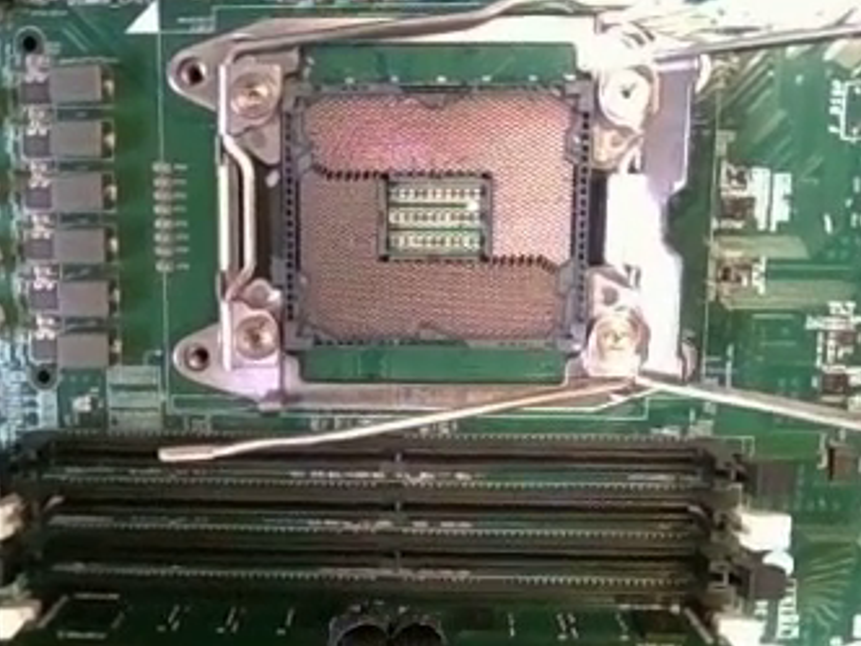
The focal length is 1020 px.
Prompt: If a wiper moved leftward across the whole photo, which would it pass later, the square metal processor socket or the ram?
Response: The ram.

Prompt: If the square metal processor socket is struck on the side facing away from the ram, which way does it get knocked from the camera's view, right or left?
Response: Left.

